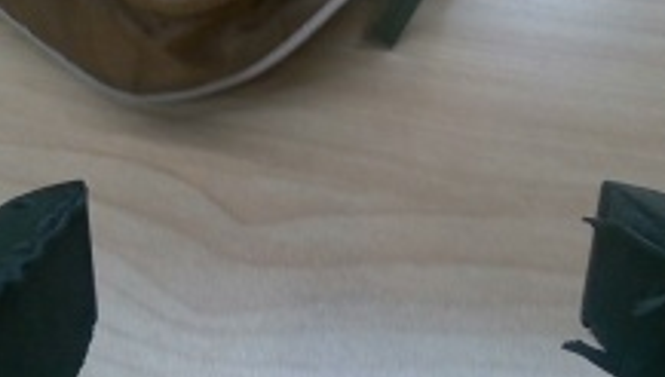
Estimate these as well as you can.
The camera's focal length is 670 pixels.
How far into the scene is point (638, 249), counting from the camera? Answer in cm.
Answer:
Point (638, 249) sits about 8.5 centimeters away.
Find the distance between point (638, 139) and the camera. Answer in cm.
Answer:
Depth: 17.7 centimeters.
For the log: distance between point (547, 173) and point (638, 249)? Answer in cm.
Answer:
Around 8.8 centimeters.
Can you tell how far point (418, 16) is from the camera? Answer in cm.
Answer:
Roughly 20.5 centimeters.
Less than 44 centimeters between the lens and point (145, 108)?
Answer:
yes
